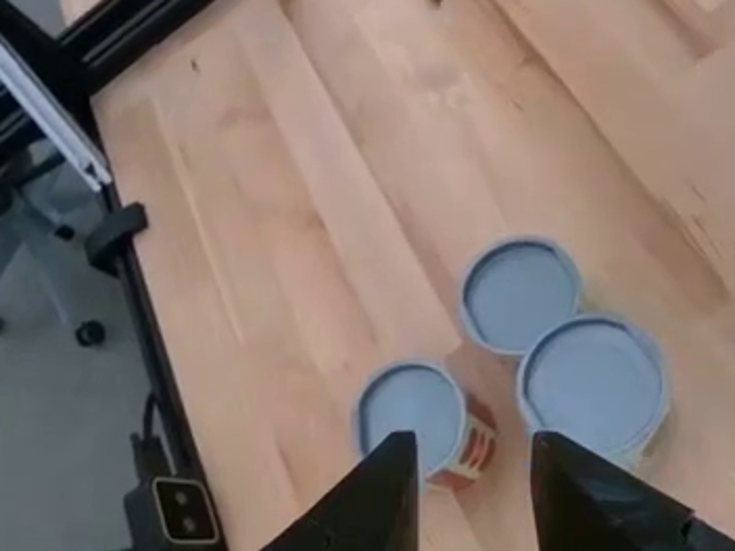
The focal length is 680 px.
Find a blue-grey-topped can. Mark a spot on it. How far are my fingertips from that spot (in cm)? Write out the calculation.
Where the fingertips would meet: pixel (486, 457), depth ~ 10.9 cm
Blue-grey-topped can: pixel (523, 280), depth ~ 35.0 cm
Ahead = object depth - fingertip depth = 35.0 - 10.9 = 24.1 cm
Right of the fingertips ~ 4.2 cm
Down from the fingertips ~ -5.0 cm
Distance = sqrt(ahead**2 + right**2 + down**2) = sqrt(24.1**2 + 4.2**2 + (-5.0)**2) = 25.0 cm
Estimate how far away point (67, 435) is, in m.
1.654
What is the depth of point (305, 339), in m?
0.455
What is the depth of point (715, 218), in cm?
37.6
